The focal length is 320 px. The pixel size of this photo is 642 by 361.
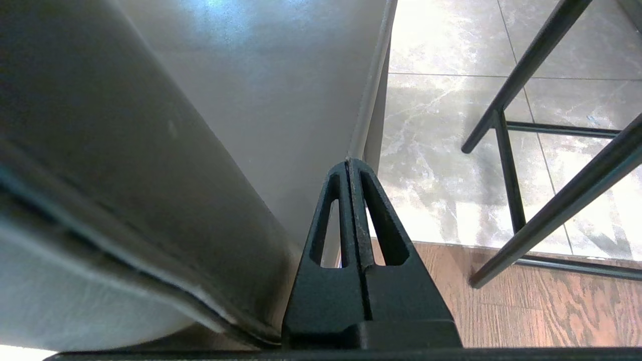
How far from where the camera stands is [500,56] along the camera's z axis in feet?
3.70

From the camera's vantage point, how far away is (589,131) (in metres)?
0.75

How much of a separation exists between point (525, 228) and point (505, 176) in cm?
14.7

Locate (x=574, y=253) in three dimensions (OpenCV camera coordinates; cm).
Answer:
(57.6, 16.6, 73.7)

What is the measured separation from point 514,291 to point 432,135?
46.5 centimetres

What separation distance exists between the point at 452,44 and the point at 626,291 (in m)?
0.90

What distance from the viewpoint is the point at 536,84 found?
3.427ft

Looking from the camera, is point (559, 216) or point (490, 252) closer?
point (559, 216)

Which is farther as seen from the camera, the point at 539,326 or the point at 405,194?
the point at 405,194

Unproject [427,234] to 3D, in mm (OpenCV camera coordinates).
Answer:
(255, 129, 791)

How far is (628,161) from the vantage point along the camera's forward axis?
385mm

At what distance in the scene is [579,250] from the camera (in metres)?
0.74

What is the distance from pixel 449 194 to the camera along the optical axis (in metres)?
0.85

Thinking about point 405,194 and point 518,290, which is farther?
point 405,194

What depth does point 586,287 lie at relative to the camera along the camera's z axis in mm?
697

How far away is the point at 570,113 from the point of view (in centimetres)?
97.0

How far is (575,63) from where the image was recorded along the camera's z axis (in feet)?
3.56

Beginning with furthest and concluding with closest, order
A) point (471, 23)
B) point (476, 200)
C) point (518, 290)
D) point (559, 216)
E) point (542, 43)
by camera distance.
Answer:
point (471, 23) → point (476, 200) → point (518, 290) → point (542, 43) → point (559, 216)

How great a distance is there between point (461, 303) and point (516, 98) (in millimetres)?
694

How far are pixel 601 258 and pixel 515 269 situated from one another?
195mm

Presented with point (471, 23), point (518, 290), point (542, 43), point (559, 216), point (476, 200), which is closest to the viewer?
point (559, 216)

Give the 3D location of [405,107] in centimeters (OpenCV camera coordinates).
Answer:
(26.3, -23.5, 103.3)

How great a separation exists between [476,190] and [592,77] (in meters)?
0.62
